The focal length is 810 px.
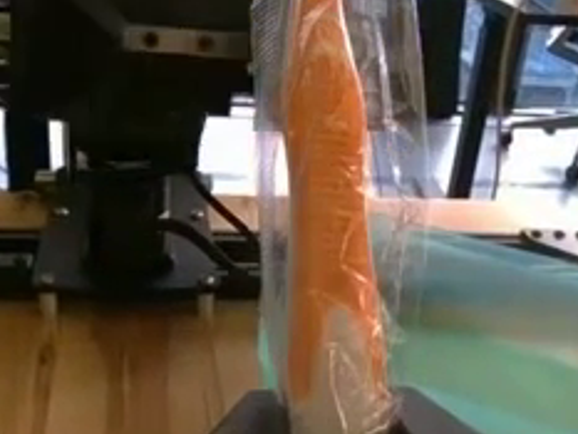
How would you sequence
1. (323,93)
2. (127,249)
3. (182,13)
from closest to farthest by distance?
(323,93) → (182,13) → (127,249)

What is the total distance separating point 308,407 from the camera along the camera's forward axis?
0.090m

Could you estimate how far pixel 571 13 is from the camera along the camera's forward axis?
2.198m

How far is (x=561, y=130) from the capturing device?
3649mm

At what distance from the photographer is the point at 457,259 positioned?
571mm

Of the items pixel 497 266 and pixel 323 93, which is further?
pixel 497 266

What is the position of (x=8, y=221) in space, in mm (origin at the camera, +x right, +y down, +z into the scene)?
(-221, 4, 629)

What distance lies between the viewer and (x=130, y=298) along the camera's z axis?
1.755ft

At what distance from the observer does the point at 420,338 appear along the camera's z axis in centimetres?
54.2

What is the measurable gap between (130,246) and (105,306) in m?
0.044

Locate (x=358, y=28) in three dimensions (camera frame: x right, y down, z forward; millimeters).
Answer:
(10, -28, 123)

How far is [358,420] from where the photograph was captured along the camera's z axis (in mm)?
90

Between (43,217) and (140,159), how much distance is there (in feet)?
0.500

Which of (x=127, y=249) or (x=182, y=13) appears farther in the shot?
(x=127, y=249)

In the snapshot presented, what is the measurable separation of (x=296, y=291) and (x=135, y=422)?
14.33 inches

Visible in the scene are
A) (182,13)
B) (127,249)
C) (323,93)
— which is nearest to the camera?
(323,93)

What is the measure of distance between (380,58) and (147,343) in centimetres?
40.9

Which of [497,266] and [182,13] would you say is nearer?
[182,13]

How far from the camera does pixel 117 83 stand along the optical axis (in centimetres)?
30.8

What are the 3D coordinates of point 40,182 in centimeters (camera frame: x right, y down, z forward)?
(-21.0, -2.9, 67.9)

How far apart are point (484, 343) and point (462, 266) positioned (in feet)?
0.190

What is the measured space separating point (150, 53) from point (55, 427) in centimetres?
22.6

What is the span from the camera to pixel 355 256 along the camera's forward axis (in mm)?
100
